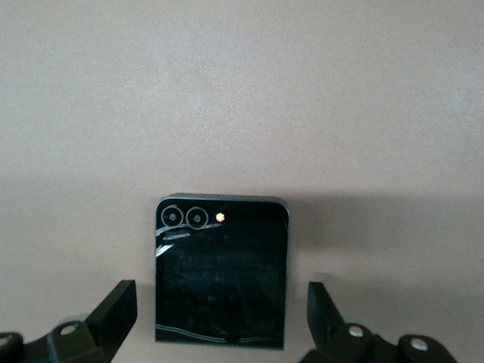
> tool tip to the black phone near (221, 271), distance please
1.5 cm
